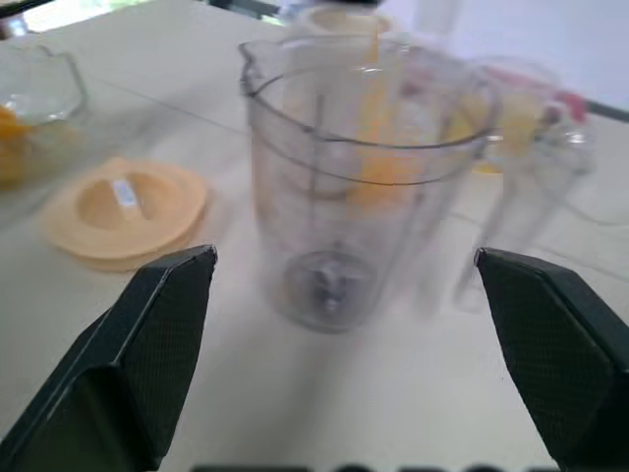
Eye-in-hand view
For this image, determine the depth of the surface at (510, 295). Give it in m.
0.083m

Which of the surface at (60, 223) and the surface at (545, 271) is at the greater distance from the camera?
the surface at (60, 223)

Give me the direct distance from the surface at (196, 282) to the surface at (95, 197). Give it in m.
0.304m

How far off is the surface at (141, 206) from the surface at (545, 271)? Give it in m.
0.334m

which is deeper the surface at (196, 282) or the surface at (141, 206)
the surface at (141, 206)

